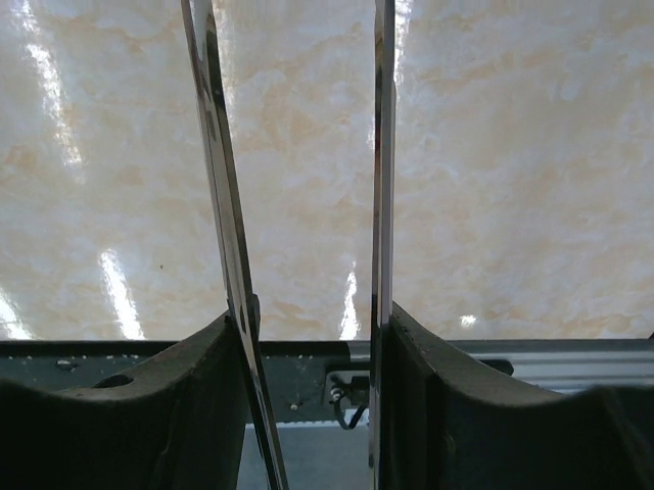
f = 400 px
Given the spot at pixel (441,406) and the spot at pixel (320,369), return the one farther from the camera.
The spot at pixel (320,369) is the farther one.
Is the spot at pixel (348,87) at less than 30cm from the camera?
Yes
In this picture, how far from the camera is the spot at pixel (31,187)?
About 26.6cm from the camera.
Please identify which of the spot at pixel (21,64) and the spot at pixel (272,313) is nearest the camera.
The spot at pixel (21,64), by the look of it.
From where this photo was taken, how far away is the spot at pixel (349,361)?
Looks like 40.4cm.
